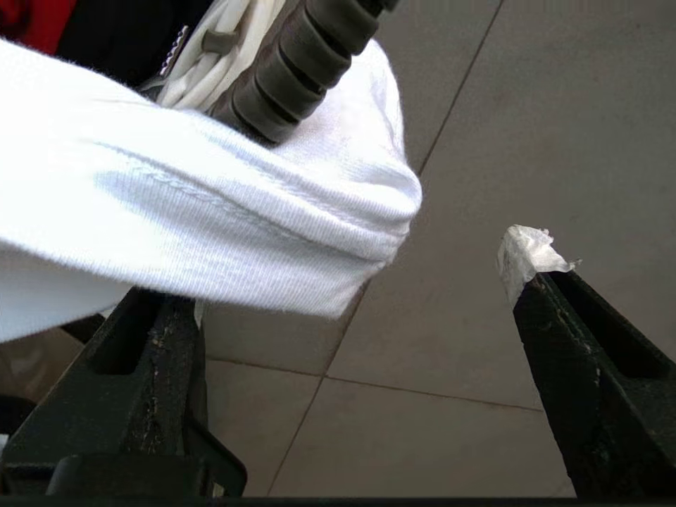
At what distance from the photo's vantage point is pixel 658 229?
634 millimetres

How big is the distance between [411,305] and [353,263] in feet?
1.811

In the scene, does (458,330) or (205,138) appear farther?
(458,330)

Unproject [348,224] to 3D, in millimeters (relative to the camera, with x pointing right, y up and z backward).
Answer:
(2, 6, -95)

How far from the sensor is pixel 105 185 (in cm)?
8.0

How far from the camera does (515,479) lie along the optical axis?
35.57 inches

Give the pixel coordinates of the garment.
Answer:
[184, 203]

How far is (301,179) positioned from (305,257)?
0.062ft

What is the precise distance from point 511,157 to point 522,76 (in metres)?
0.091

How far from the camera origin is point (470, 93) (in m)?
0.498

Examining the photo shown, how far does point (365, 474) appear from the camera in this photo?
0.831 metres

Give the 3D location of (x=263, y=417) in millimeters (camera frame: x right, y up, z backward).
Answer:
(-118, -261, -723)

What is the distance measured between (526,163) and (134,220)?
1.799ft

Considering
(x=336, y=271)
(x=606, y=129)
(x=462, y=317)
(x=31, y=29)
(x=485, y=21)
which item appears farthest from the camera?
(x=462, y=317)

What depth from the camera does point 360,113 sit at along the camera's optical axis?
10.3cm

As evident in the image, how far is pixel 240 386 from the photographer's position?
2.241 ft

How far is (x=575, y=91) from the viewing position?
0.514m

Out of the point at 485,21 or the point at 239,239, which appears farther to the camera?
the point at 485,21
